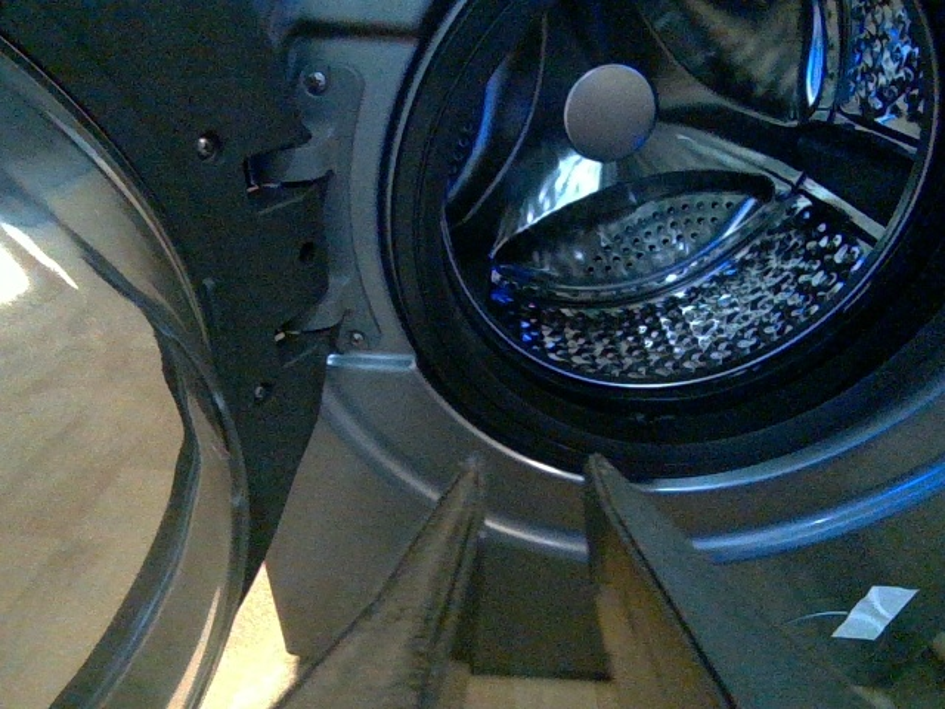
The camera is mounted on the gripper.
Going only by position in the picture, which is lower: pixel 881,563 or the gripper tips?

In the picture, pixel 881,563 appears lower than the gripper tips.

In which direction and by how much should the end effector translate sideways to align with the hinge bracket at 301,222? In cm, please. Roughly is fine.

I'd say 9 centimeters left.

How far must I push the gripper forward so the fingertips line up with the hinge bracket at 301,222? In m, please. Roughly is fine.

0.20 meters.

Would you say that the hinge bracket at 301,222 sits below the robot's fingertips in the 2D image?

No.

